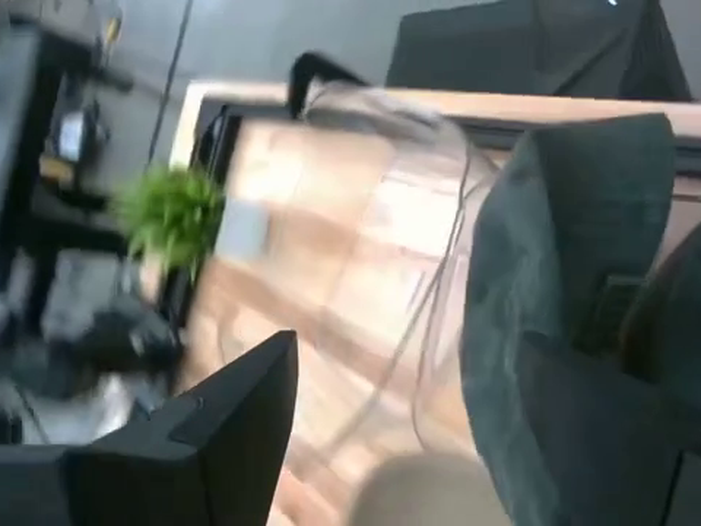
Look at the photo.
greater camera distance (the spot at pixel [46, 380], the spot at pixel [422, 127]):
the spot at pixel [46, 380]
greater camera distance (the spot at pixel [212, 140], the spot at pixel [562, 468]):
the spot at pixel [212, 140]
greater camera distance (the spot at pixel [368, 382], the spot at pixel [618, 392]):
the spot at pixel [368, 382]
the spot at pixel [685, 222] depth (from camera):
11.4 inches
